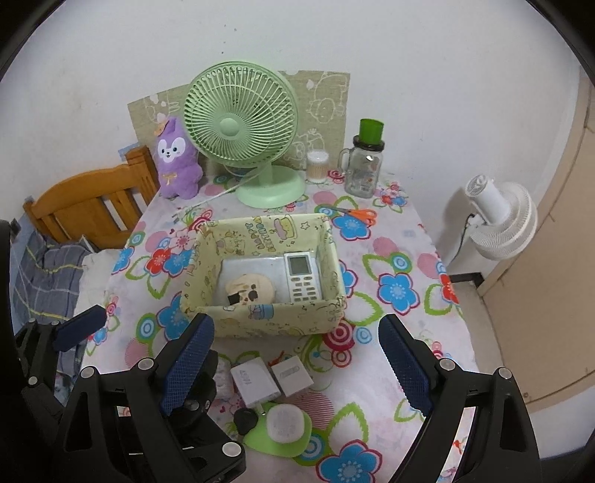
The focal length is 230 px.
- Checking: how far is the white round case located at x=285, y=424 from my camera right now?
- About 215 millimeters.
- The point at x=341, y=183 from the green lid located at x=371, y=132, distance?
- About 180 millimeters.
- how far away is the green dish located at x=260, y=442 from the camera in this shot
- About 211 millimeters.
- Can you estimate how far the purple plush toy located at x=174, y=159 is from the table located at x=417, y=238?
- About 593 millimeters.
